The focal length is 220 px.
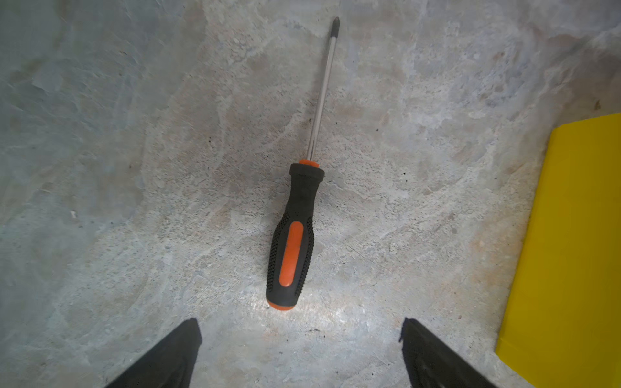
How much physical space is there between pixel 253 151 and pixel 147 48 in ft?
0.29

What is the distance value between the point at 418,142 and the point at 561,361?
20.0 centimetres

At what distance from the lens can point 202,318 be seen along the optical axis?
16.5cm

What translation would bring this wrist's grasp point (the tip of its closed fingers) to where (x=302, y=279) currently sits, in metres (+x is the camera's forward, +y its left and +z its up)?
(0.053, 0.001, 0.000)

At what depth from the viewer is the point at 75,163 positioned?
14.0 cm

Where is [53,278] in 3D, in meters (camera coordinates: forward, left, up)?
(0.144, 0.167, -0.049)

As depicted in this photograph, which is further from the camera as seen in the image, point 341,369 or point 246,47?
point 341,369

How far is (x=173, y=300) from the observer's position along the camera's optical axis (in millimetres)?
160

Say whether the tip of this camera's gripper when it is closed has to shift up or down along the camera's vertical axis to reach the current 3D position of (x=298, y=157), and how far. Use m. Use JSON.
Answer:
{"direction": "up", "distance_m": 0.081}

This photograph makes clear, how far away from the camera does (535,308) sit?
0.636 ft

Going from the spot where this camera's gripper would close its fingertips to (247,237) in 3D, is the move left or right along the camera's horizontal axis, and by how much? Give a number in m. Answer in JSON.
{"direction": "left", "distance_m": 0.043}

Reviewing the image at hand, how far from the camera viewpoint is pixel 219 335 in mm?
168

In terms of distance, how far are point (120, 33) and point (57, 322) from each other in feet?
0.61

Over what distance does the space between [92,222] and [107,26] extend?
0.385 ft

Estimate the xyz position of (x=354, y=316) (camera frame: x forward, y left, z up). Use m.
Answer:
(0.188, -0.043, -0.094)

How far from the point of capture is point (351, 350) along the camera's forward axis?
0.19m

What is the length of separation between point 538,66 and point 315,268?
263 millimetres

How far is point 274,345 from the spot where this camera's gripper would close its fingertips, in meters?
0.11

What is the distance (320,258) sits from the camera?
17.8 cm

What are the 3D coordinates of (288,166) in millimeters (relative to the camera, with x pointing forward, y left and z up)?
(165, 12, 24)

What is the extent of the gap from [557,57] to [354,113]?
0.670ft

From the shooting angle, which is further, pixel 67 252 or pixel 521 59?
pixel 521 59

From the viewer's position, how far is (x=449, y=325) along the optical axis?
208 millimetres

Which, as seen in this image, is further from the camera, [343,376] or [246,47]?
[343,376]

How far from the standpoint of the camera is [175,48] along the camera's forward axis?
144mm
